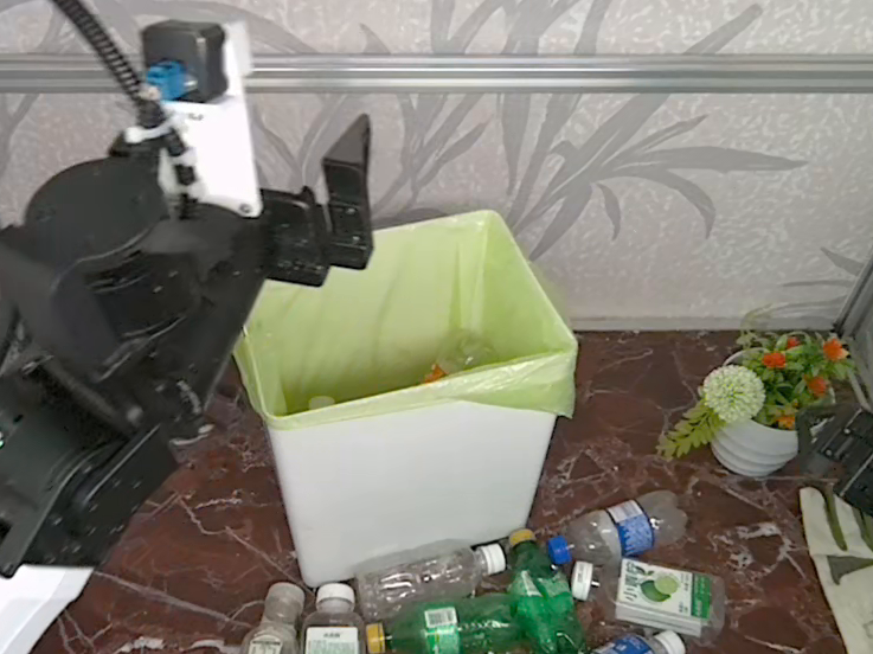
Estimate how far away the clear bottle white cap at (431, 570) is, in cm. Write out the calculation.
Edges: (355, 593), (507, 547)
Actual span: about 17.5 cm
Span in the image = sqrt((507 - 355)^2 + (593 - 547)^2) = 159 px
Focal length: about 870 px
Distance from the camera = focal length * actual span / span in the image = 870 * 17.5 / 159 = 95.8 cm
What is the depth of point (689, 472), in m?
1.086
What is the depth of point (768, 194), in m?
1.131
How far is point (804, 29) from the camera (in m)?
0.959
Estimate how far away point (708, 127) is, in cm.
105.4
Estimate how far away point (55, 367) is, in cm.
40.6
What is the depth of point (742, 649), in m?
0.939
